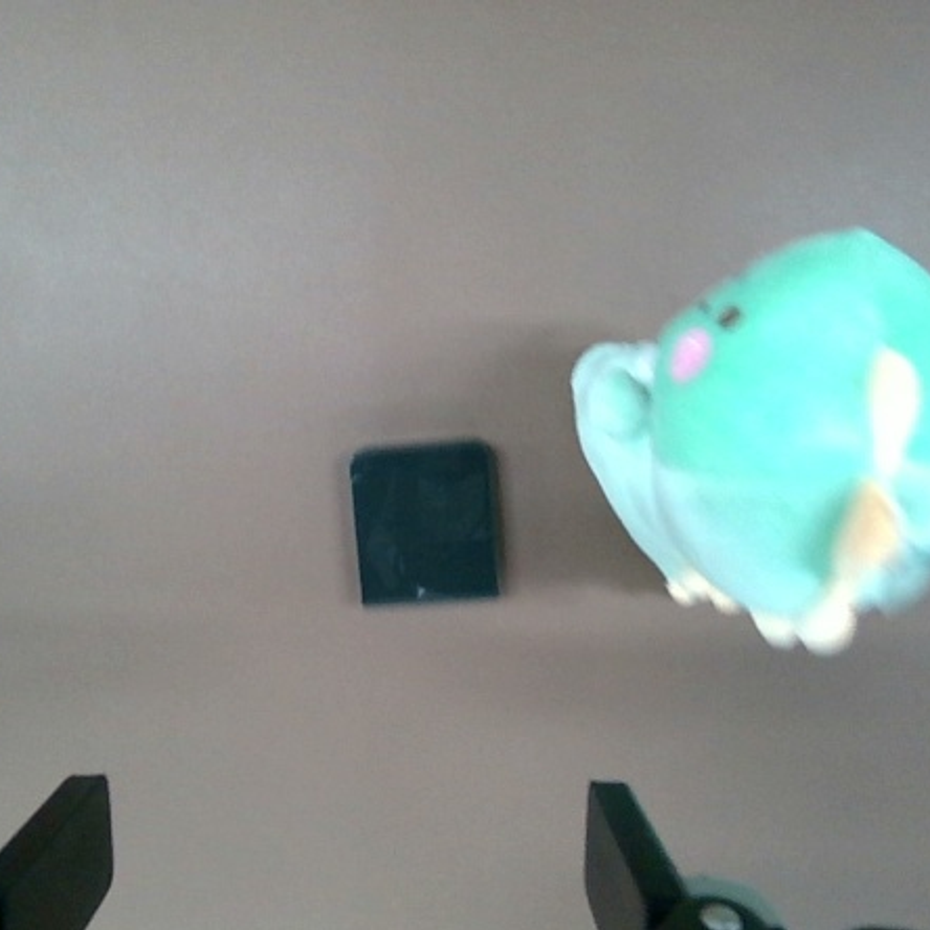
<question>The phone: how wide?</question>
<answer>Approximately 7.6 cm.</answer>
